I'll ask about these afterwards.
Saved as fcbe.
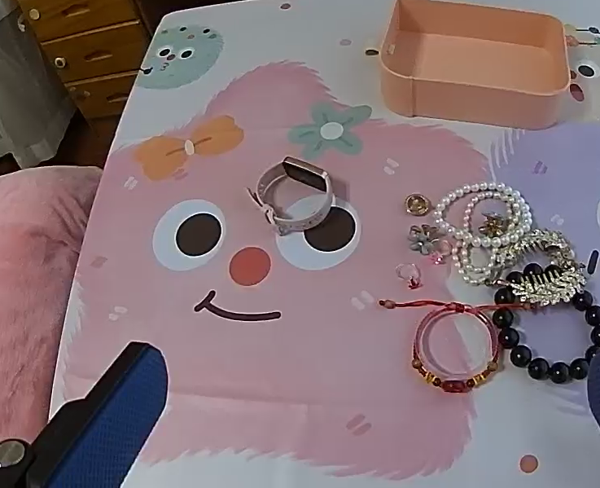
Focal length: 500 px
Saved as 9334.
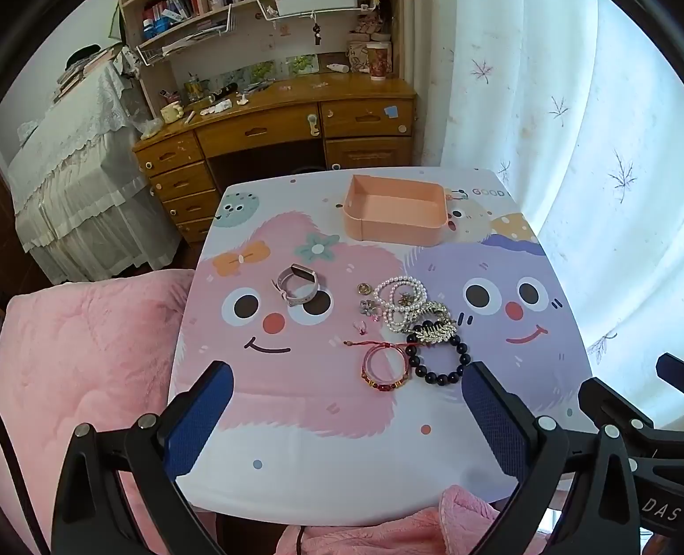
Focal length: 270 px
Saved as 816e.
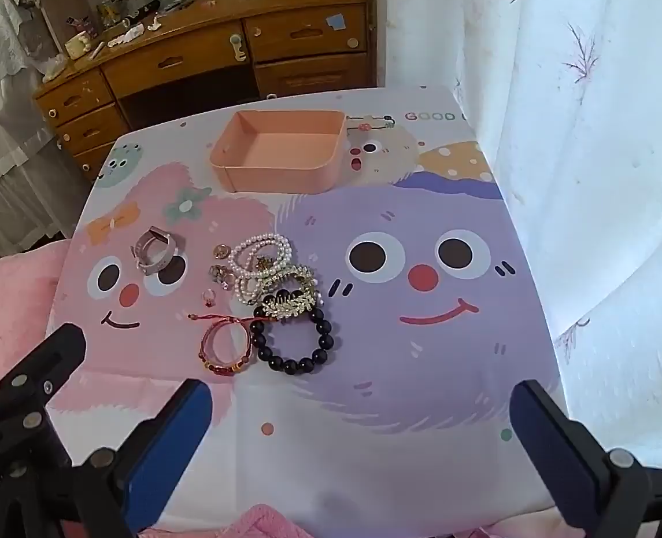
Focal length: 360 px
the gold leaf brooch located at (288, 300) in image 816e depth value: 14.1 inches
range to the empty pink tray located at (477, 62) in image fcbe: 18.3 inches
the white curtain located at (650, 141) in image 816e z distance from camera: 5.8 inches
